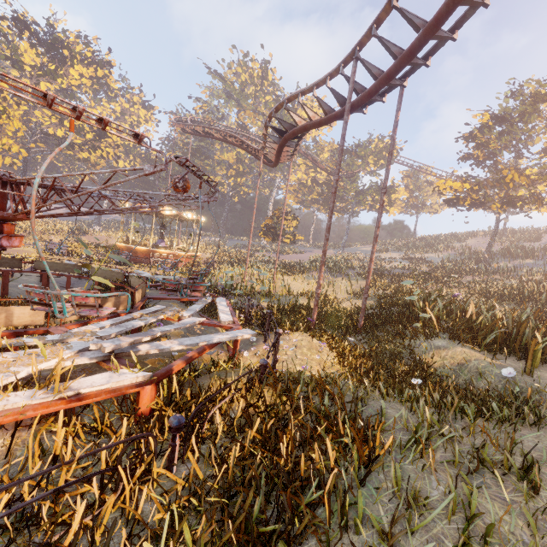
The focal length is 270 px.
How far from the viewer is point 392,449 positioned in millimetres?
3059

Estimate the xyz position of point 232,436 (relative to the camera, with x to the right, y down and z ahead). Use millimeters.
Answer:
(-517, 2031, 3412)

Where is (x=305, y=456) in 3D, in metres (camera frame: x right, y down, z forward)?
(0.33, 1.90, 2.84)

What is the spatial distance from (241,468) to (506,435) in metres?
2.85

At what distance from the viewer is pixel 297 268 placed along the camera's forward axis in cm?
2733

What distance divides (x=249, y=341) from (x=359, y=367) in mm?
3450

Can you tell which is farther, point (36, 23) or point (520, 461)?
point (36, 23)

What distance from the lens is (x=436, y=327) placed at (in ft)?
26.6

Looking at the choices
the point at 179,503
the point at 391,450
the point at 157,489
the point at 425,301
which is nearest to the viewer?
the point at 179,503

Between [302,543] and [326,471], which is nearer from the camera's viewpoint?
[302,543]

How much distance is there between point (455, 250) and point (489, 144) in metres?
18.7

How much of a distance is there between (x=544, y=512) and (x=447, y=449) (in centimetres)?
88

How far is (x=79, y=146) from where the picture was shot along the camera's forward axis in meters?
39.8

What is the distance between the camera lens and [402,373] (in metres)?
7.55

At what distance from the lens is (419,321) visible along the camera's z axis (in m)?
9.26

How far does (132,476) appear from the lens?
2537 mm

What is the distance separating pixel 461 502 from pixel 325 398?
1735 millimetres

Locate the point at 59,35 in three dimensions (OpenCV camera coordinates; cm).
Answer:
(-3060, -3402, 3909)

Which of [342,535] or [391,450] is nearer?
[342,535]

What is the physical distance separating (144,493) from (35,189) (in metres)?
3.32

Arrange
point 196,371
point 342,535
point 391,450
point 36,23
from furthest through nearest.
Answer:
point 36,23, point 196,371, point 391,450, point 342,535

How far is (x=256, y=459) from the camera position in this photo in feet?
8.65

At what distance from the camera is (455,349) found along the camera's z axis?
7582 mm
